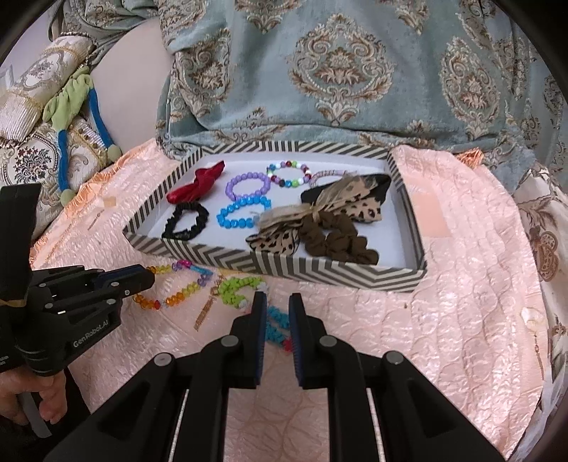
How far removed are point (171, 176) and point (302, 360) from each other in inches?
13.03

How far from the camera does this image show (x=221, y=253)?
0.19 m

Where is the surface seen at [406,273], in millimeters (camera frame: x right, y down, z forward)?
(104, 24, 148)

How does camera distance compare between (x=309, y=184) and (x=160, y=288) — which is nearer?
(x=160, y=288)

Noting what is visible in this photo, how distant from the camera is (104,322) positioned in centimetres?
10.0

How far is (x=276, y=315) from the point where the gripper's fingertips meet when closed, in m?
0.05

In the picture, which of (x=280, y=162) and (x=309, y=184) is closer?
(x=309, y=184)

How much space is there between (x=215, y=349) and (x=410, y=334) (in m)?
0.16

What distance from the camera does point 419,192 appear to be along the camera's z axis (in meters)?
0.26

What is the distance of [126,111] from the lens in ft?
1.78

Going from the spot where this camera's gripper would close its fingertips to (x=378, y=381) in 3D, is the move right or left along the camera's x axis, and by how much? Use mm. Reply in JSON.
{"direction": "right", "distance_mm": 38}

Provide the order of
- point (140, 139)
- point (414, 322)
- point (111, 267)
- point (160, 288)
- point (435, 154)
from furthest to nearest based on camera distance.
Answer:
point (140, 139) > point (435, 154) > point (111, 267) > point (160, 288) > point (414, 322)

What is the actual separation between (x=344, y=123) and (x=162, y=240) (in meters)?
0.37

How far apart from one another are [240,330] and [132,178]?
19.78 inches

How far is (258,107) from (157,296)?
0.41 metres

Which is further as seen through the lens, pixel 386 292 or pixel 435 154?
pixel 435 154

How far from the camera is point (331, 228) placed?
8.43 inches

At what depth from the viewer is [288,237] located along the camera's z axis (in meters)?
0.22

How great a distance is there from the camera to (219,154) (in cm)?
36.7

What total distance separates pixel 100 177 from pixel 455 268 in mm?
785

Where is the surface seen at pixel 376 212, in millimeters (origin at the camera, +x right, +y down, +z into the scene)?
(106, -31, 208)

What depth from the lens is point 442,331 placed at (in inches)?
5.33

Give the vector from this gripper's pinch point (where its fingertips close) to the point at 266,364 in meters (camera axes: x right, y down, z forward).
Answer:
(-0.007, 0.055, 0.016)

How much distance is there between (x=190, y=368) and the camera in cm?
6.7

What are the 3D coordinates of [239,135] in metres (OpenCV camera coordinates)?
(-0.076, -0.231, 0.422)

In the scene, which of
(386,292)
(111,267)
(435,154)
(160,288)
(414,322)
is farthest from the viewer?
(435,154)

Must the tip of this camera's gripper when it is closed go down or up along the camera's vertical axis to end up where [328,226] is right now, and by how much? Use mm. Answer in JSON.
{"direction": "up", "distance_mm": 52}
